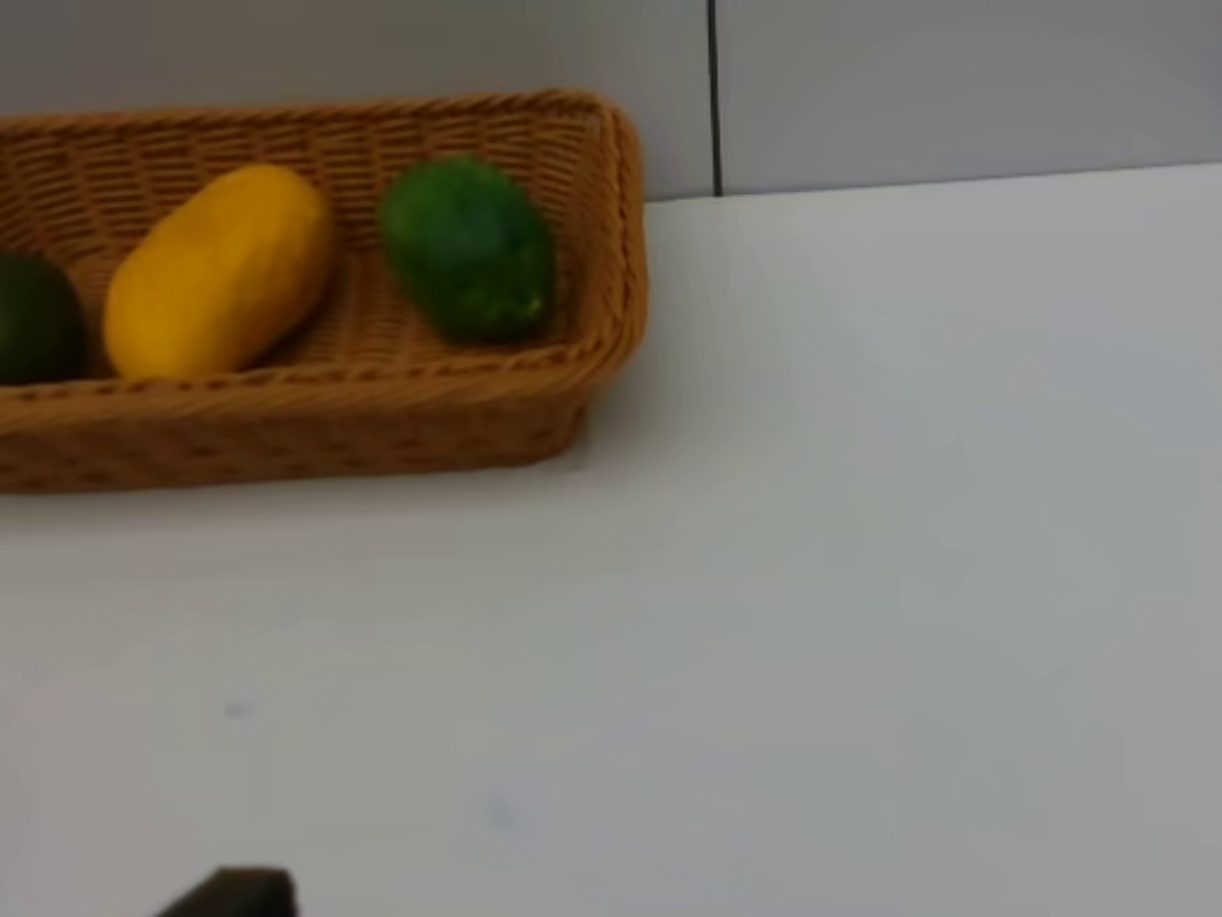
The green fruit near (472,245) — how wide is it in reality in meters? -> 0.07 m.
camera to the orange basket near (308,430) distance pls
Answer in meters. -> 0.51 m.
